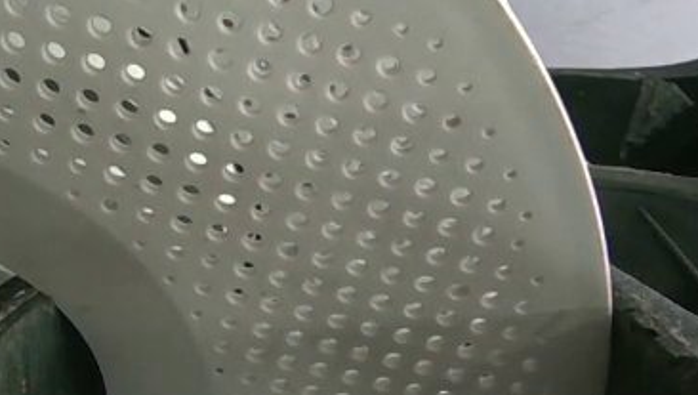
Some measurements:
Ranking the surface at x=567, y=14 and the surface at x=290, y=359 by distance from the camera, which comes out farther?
The surface at x=567, y=14
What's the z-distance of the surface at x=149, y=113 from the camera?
99 mm
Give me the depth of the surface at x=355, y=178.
102 mm
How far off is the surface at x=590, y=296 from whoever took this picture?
112 mm
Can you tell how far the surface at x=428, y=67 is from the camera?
95 mm
